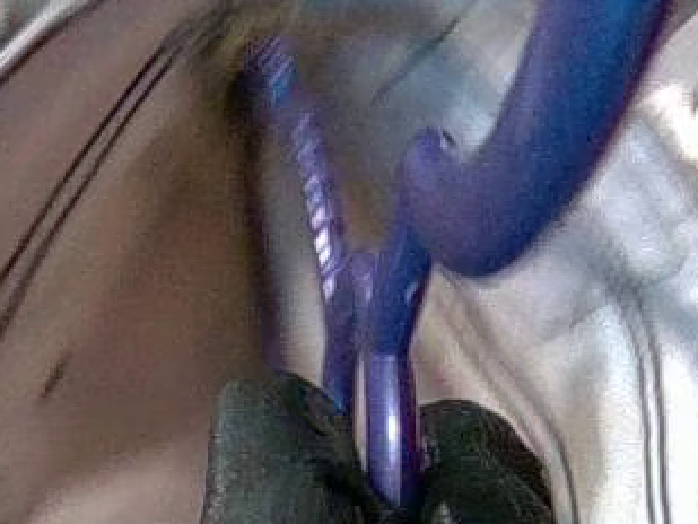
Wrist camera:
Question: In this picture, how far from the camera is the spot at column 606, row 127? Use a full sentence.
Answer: In camera coordinates, the spot at column 606, row 127 has a depth of 6.1 cm.

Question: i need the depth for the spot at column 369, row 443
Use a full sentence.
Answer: From the viewpoint of this photo, the spot at column 369, row 443 is 8.3 cm away.

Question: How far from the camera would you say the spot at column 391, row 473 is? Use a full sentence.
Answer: The image puts the spot at column 391, row 473 at a depth of 7.8 cm.

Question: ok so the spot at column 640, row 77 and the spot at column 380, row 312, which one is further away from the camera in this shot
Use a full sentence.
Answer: In this photo, of the spot at column 640, row 77 and the spot at column 380, row 312, the more distant one is the spot at column 380, row 312.

